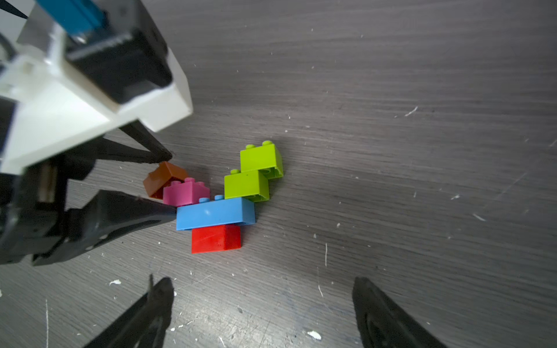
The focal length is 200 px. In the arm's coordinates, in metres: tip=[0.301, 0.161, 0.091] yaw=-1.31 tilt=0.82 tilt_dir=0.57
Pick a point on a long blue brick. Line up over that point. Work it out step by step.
Long blue brick: at (215, 214)
Where the gripper would land: (300, 268)
Error right in the image ≈ -0.064 m
Error up in the image ≈ 0.039 m
Image right, in the arm's axes = (cos(yaw), sin(yaw)) = (cos(-1.31), sin(-1.31)) = (0.258, -0.966)
Image up, in the arm's axes = (-sin(yaw), cos(yaw)) = (0.966, 0.258)
Move = error right * image right + error up * image up = -0.064 * (0.258, -0.966) + 0.039 * (0.966, 0.258) = (0.021, 0.072) m
Target = tip + move = (0.301, 0.161) + (0.021, 0.072) = (0.322, 0.233) m
Distance to move = sqrt(0.021^2 + 0.072^2) = 0.075 m
Lined up before moving (within 0.02 m)? 0.075 >= 0.02, so no
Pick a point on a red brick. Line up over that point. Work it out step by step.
Red brick: at (215, 239)
Where the gripper would land: (300, 268)
Error right in the image ≈ -0.065 m
Error up in the image ≈ 0.020 m
Image right, in the arm's axes = (cos(yaw), sin(yaw)) = (cos(-1.31), sin(-1.31)) = (0.258, -0.966)
Image up, in the arm's axes = (-sin(yaw), cos(yaw)) = (0.966, 0.258)
Move = error right * image right + error up * image up = -0.065 * (0.258, -0.966) + 0.020 * (0.966, 0.258) = (0.003, 0.068) m
Target = tip + move = (0.301, 0.161) + (0.003, 0.068) = (0.304, 0.229) m
Distance to move = sqrt(0.003^2 + 0.068^2) = 0.068 m
Lined up before moving (within 0.02 m)? 0.068 >= 0.02, so no
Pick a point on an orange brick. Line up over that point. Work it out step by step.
Orange brick: at (163, 177)
Where the gripper would land: (300, 268)
Error right in the image ≈ -0.121 m
Error up in the image ≈ 0.073 m
Image right, in the arm's axes = (cos(yaw), sin(yaw)) = (cos(-1.31), sin(-1.31)) = (0.258, -0.966)
Image up, in the arm's axes = (-sin(yaw), cos(yaw)) = (0.966, 0.258)
Move = error right * image right + error up * image up = -0.121 * (0.258, -0.966) + 0.073 * (0.966, 0.258) = (0.039, 0.136) m
Target = tip + move = (0.301, 0.161) + (0.039, 0.136) = (0.340, 0.297) m
Distance to move = sqrt(0.039^2 + 0.136^2) = 0.141 m
Lined up before moving (within 0.02 m)? 0.141 >= 0.02, so no
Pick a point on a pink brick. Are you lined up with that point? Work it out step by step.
Pink brick: at (185, 192)
Where the gripper would land: (300, 268)
Error right in the image ≈ -0.096 m
Error up in the image ≈ 0.058 m
Image right, in the arm's axes = (cos(yaw), sin(yaw)) = (cos(-1.31), sin(-1.31)) = (0.258, -0.966)
Image up, in the arm's axes = (-sin(yaw), cos(yaw)) = (0.966, 0.258)
Move = error right * image right + error up * image up = -0.096 * (0.258, -0.966) + 0.058 * (0.966, 0.258) = (0.031, 0.108) m
Target = tip + move = (0.301, 0.161) + (0.031, 0.108) = (0.332, 0.269) m
Distance to move = sqrt(0.031^2 + 0.108^2) = 0.112 m
Lined up (within 0.02 m)? 0.112 >= 0.02, so no
